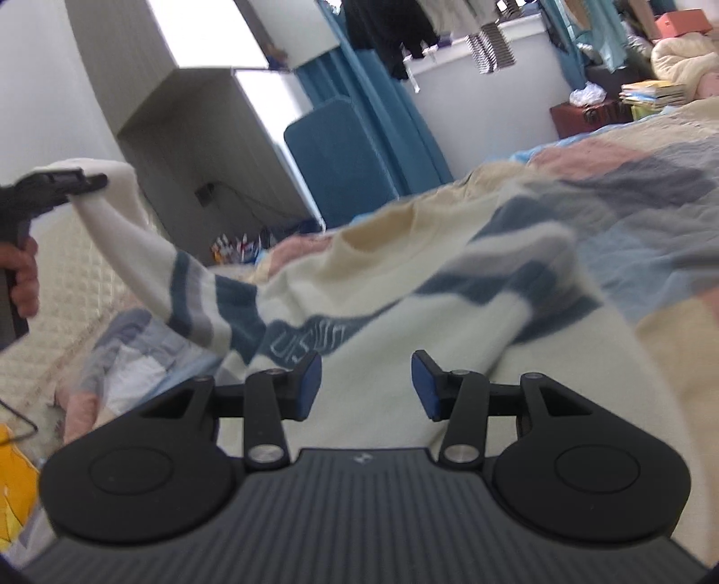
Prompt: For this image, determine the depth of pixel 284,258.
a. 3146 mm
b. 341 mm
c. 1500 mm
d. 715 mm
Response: d

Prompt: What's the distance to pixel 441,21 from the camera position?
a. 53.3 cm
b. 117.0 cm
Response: b

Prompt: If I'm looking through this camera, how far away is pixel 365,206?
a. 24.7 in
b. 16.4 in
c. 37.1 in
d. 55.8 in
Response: d

